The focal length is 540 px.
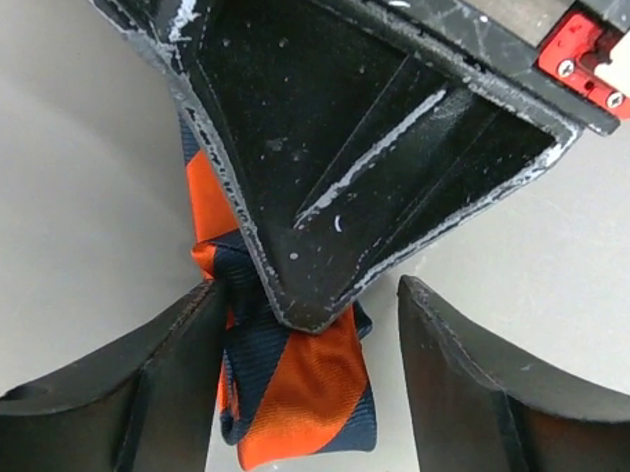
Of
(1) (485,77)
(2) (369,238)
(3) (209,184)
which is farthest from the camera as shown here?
(3) (209,184)

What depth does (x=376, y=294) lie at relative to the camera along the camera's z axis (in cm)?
15.9

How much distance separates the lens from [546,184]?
6.13 inches

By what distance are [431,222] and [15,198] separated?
0.117 meters

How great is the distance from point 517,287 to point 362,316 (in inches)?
1.87

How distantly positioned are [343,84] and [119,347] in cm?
6.0

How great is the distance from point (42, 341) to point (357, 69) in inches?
5.02

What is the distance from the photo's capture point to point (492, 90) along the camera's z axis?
7.4cm

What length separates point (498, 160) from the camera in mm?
90

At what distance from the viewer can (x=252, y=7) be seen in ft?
0.250

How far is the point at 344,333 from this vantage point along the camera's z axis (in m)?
0.133

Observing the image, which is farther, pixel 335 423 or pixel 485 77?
pixel 335 423

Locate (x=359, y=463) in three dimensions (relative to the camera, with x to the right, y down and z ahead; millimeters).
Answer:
(14, 70, 168)

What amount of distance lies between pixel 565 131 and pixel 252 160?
5.1cm

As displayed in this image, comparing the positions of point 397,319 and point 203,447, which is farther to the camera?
point 397,319

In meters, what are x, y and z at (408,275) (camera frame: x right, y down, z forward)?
(0.025, 0.011, 0.148)

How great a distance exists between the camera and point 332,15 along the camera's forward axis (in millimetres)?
78

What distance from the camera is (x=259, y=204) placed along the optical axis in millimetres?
102

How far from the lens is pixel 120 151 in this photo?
14.9cm

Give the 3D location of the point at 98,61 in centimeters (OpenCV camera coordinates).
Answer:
(-5.9, -4.8, 14.4)

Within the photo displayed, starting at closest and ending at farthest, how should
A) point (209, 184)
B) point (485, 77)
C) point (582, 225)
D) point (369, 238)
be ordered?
point (485, 77) < point (369, 238) < point (209, 184) < point (582, 225)

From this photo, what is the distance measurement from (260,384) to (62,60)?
101mm

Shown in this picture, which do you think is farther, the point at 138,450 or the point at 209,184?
the point at 209,184
